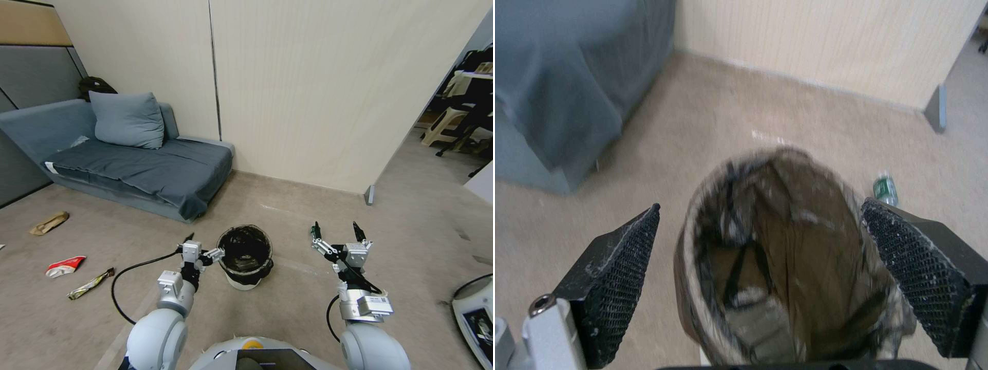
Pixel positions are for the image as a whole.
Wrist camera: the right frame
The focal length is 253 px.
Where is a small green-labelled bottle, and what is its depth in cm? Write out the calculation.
Pixel: (886, 189)
Opposite edges: (874, 193), (895, 187)
Size in pixels = sqrt((895 - 874)^2 + (193 - 187)^2) = 22 px
Physical size: about 6.0 cm
Distance = focal length * physical size / size in pixels = 253 * 6.0 / 22 = 69.0 cm
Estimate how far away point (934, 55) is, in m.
1.04
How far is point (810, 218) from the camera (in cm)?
39.8
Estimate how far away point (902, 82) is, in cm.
111.1
